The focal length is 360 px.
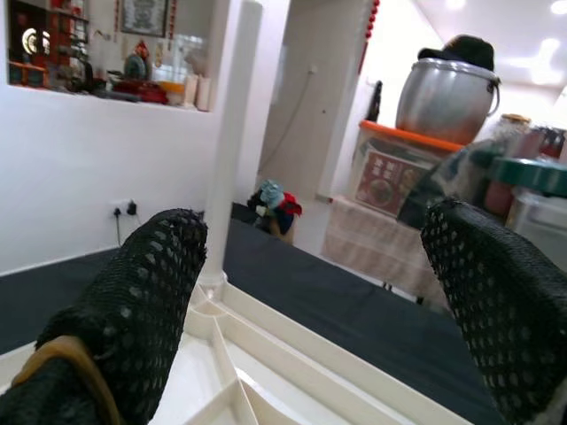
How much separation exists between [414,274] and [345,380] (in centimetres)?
70.3

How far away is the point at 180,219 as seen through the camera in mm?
88

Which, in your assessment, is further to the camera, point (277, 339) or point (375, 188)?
point (375, 188)

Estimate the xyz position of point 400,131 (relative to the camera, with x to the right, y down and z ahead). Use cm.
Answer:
(32.7, -22.1, 103.0)

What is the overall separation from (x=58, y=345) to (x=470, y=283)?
78 millimetres

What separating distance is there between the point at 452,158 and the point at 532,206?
14.50 inches

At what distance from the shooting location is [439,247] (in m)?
0.090

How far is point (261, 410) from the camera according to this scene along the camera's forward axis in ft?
1.069

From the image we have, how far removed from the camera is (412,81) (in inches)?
42.52

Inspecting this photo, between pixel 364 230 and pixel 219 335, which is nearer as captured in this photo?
pixel 219 335

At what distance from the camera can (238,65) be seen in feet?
1.334

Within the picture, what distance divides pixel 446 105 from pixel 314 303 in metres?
0.757

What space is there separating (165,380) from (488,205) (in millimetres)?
1069

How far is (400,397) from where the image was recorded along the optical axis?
36.7 centimetres

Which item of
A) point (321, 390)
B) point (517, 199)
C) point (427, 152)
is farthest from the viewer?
point (427, 152)

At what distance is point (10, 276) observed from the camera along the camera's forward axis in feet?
1.486

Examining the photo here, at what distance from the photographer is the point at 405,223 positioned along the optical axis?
102.9 centimetres

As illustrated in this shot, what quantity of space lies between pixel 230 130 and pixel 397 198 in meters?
0.743

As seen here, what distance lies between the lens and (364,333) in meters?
0.499

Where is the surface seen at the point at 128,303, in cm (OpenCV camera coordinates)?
(-2.7, 1.6, 6.2)

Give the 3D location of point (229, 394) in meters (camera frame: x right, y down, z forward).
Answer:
(-0.053, 0.174, 0.336)

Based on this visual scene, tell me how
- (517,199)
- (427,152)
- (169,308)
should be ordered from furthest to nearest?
(427,152) → (517,199) → (169,308)

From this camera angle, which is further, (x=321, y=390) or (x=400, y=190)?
(x=400, y=190)
